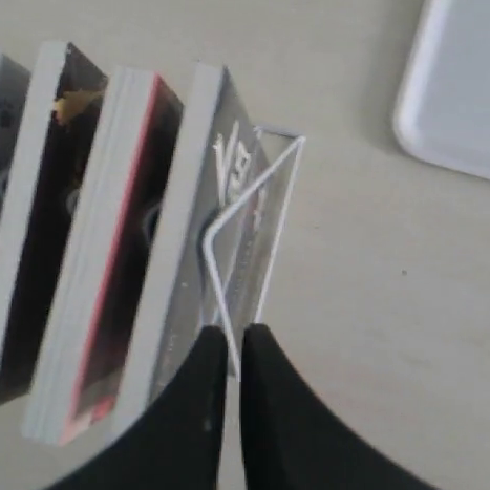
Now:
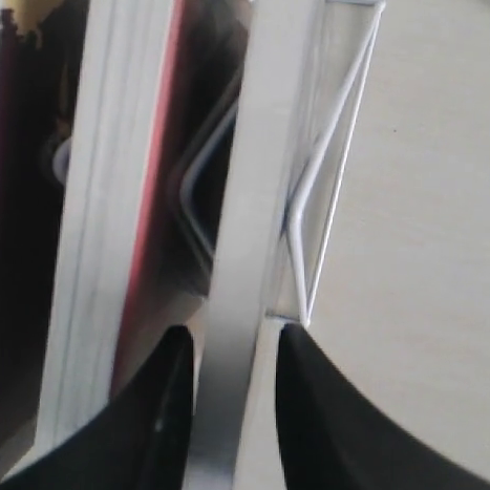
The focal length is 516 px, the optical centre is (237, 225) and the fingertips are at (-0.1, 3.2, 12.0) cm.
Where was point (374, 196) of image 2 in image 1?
[299, 276]
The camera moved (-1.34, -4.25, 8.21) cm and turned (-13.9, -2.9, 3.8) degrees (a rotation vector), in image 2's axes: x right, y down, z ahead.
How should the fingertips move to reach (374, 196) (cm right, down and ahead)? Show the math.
Match in image 1: (299, 276)
Lens distortion: small
With the camera's turn undone = (299, 276) rotated by (13.9, 2.9, -3.8) degrees = (325, 145)
Parallax in y = 145 − 196 = -51 px
Pixels from centre = 145 − 225 = -80 px
Depth = (focal length × move down − pixels from centre × move ahead) / parallax = (516 × (-4.25) − (-80) × 8.21) / (-51) = (-2193 − (-656.8)) / (-51) = -1536.2 / (-51) = 30.1 cm
Right of the camera = (x − centre x) × depth / focal length = (374 − 237) × 30.1 / 516 = 8.0 cm
Down from the camera = (y − centre y) × depth / focal length = (196 − 225) × 30.1 / 516 = -1.7 cm
From the fingertips = (right, down, depth) − fingertips = (8.0, -1.7, 30.1) − (-0.1, 3.2, 12.0) = (8.1, -4.9, 18.1) cm
Is that point where the fingertips would close? no
